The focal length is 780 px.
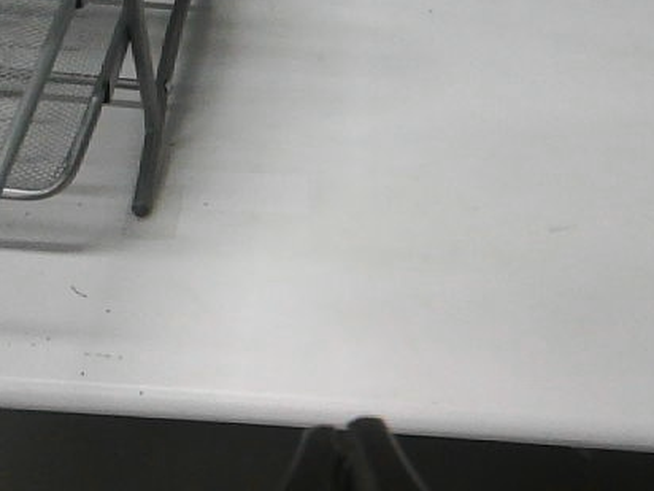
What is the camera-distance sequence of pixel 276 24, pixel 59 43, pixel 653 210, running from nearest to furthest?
pixel 59 43 < pixel 653 210 < pixel 276 24

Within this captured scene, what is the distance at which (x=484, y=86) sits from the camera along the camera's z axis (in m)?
0.527

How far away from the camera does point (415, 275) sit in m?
0.436

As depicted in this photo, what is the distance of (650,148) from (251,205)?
0.831 ft

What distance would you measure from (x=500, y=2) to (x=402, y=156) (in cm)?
17.1

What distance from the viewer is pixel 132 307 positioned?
42.2 centimetres

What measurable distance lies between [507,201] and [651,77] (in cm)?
15.6

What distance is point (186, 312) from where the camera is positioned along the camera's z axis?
42.1 cm

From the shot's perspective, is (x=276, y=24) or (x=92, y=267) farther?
(x=276, y=24)

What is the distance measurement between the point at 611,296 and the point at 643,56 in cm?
20.6

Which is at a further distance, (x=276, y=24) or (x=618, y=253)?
(x=276, y=24)

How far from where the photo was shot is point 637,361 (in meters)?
0.406

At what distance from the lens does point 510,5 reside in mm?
576

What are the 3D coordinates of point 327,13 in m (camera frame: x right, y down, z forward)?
(0.001, -0.166, 0.569)

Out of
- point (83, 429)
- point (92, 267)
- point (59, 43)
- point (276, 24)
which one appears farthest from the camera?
point (83, 429)

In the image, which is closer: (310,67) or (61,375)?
(61,375)

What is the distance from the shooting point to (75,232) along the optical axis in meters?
0.452

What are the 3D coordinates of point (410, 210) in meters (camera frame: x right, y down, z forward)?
(0.050, -0.021, 0.464)

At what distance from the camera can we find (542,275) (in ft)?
1.434

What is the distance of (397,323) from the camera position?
41.9cm

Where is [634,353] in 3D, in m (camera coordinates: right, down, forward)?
(0.161, 0.057, 0.409)

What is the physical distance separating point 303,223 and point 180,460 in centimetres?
56.6

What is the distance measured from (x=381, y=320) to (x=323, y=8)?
10.35 inches
